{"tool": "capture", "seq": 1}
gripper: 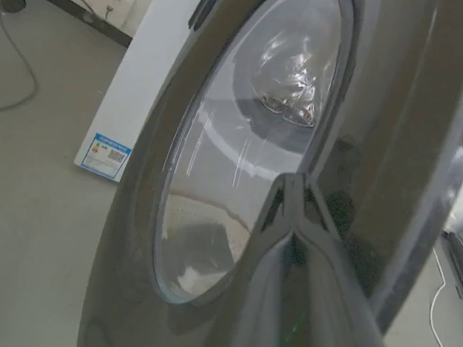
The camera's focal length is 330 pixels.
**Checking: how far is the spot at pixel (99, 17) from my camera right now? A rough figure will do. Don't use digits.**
one hundred three centimetres

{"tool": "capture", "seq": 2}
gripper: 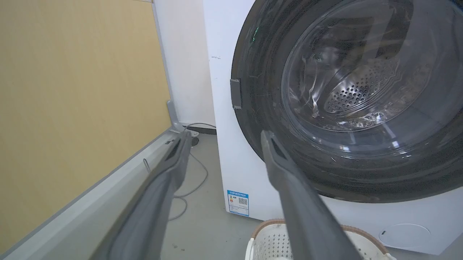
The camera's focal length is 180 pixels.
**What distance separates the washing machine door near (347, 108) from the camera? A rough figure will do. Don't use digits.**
thirty-seven centimetres

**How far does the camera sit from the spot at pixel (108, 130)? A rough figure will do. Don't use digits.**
seventy-three centimetres

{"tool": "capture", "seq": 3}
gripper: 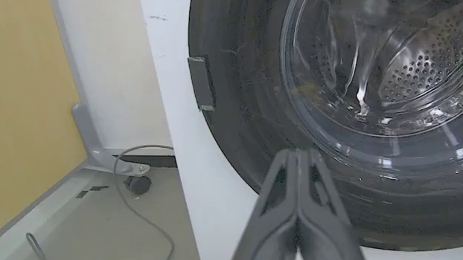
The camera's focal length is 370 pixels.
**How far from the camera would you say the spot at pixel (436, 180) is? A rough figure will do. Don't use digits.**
forty-two centimetres

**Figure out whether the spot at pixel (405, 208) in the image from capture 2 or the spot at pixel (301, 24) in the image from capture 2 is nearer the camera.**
the spot at pixel (301, 24) in the image from capture 2

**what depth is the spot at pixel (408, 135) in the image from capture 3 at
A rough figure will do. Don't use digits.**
forty-five centimetres

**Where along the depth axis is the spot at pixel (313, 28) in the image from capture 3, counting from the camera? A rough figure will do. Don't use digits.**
forty-one centimetres

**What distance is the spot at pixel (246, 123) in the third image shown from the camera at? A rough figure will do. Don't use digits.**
forty-three centimetres

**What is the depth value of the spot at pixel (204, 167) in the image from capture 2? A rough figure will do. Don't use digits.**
eighty-eight centimetres

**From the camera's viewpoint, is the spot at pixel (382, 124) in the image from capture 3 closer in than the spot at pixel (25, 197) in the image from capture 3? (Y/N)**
Y

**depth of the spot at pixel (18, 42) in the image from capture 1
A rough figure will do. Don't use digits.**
eighty-three centimetres

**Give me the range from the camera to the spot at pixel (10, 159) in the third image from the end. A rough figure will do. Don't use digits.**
sixty-eight centimetres

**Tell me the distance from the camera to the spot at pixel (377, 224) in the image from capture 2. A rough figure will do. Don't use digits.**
forty-four centimetres

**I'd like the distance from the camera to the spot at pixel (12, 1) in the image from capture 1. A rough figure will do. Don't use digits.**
eighty-nine centimetres

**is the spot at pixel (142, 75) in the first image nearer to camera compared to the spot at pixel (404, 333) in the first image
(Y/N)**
Y

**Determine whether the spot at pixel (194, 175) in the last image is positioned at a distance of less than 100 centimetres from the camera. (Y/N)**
Y

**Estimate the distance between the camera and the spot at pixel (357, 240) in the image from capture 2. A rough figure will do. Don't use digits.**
forty centimetres

